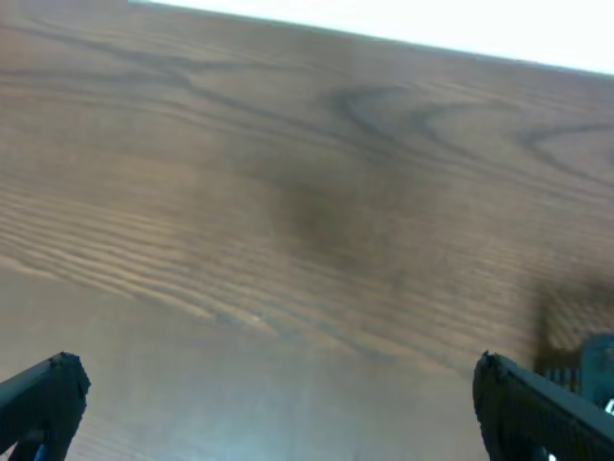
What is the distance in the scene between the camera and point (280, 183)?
16.46 inches

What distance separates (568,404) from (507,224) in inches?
14.71

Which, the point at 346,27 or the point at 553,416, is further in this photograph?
the point at 346,27

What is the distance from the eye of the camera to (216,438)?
34.3 cm

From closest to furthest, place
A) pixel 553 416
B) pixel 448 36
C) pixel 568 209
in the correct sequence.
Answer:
pixel 553 416 → pixel 568 209 → pixel 448 36

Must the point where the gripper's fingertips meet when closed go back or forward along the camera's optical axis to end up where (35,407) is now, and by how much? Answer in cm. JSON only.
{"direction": "back", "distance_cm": 1.8}

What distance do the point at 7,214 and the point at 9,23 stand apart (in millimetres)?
255

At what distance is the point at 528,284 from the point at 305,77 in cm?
30.6

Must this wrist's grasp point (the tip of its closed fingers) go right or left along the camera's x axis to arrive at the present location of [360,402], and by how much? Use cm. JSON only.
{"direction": "right", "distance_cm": 5.3}

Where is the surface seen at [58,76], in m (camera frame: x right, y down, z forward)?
(-0.286, -0.177, 0.453)

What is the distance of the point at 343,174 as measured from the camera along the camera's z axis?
423 millimetres

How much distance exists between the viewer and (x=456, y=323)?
0.381 m

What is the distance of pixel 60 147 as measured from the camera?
42.4cm

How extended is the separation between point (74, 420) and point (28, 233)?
37.6 cm

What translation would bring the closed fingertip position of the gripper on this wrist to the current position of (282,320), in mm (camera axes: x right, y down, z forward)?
(-15, 48, 281)

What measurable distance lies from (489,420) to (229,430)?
0.302 metres

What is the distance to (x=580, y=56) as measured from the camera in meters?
0.460

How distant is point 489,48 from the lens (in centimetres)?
46.9

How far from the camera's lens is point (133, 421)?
0.344 meters

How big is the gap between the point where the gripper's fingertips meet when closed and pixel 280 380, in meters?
0.282

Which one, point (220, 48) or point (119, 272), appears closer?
point (119, 272)

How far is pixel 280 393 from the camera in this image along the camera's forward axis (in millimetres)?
356

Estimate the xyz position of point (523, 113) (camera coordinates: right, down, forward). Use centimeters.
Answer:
(22.7, -12.3, 45.3)

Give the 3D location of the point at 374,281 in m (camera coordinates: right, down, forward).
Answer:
(0.061, 0.047, 0.390)

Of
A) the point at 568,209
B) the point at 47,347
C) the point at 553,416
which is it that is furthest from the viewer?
the point at 568,209

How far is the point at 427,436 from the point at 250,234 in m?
0.232

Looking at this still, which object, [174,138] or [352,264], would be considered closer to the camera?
[352,264]
